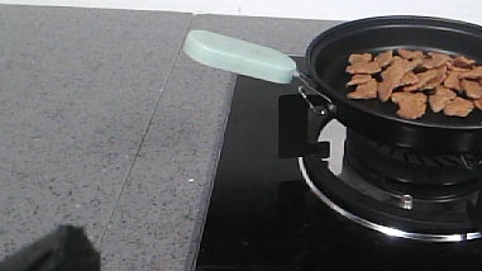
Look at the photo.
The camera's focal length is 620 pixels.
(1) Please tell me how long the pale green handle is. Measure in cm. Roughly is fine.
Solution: 6 cm
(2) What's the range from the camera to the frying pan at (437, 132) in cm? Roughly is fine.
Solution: 34 cm
